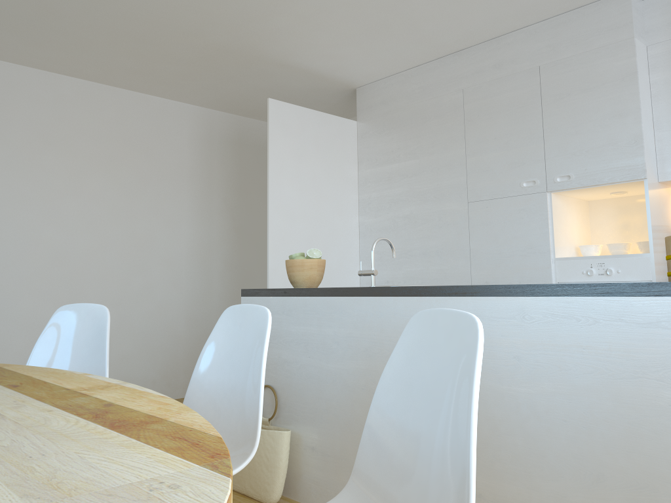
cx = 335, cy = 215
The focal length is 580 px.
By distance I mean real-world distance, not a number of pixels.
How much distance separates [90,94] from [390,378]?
4409 mm

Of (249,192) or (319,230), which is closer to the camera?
(319,230)

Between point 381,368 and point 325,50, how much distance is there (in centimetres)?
273

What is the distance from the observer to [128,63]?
177 inches

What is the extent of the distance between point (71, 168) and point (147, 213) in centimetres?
73

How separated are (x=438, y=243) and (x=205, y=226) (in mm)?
2301

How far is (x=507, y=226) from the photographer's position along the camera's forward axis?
395 centimetres

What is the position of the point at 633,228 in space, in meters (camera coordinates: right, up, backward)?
(2.01, -0.09, -3.90)

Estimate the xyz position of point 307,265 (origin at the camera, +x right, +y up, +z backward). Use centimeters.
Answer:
(-14, -25, -284)

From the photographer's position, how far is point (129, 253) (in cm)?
495

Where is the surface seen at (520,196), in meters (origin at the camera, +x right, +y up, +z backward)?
(1.24, 0.12, -3.89)

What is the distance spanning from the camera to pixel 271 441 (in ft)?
8.43

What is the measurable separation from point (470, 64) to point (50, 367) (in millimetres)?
3365

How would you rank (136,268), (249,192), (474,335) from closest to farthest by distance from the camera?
(474,335), (136,268), (249,192)

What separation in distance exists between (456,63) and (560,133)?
3.40 ft

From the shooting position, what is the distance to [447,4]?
3.63 m

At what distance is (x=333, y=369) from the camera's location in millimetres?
2498

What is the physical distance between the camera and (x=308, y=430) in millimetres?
2586

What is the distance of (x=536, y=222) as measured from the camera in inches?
150

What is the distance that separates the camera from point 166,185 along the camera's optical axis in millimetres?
5251

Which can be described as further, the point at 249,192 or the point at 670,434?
the point at 249,192

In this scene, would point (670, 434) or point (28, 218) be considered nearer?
point (670, 434)

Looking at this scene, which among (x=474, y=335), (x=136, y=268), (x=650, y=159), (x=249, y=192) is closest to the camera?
(x=474, y=335)
